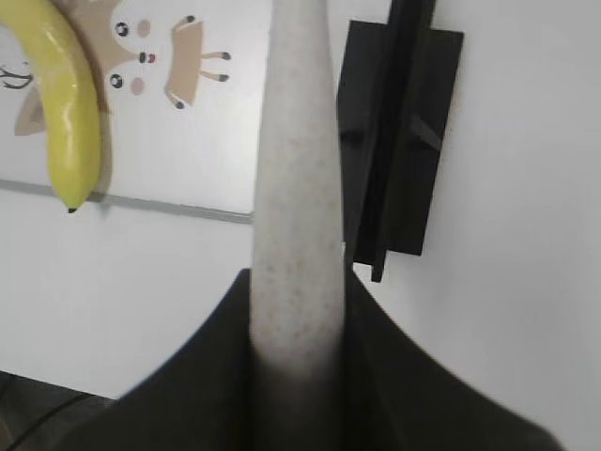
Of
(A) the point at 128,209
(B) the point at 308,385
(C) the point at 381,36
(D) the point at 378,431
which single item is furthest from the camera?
(A) the point at 128,209

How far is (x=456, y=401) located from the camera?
2.54 inches

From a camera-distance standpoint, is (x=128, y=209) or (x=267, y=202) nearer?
(x=267, y=202)

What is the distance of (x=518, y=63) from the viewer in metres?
0.310

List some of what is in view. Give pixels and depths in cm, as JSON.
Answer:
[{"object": "banana", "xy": [64, 103], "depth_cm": 32.9}, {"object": "board", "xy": [225, 141], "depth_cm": 34.3}]

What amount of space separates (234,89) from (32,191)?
0.188m

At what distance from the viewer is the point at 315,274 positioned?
0.084 metres

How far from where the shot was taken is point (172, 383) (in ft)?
0.233

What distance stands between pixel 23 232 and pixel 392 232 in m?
0.300

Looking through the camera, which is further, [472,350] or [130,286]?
[130,286]

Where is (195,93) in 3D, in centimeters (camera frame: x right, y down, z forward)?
(-7.9, -8.5, 34.4)

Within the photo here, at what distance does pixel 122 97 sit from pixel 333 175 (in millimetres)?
312

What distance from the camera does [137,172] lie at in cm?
35.7

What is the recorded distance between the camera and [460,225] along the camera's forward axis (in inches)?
12.78

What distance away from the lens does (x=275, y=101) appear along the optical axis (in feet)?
0.282

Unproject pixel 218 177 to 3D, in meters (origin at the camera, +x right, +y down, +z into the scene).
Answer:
(-0.063, -0.023, 0.347)

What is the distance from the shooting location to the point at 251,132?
0.339 metres

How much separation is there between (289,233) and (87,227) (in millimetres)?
336
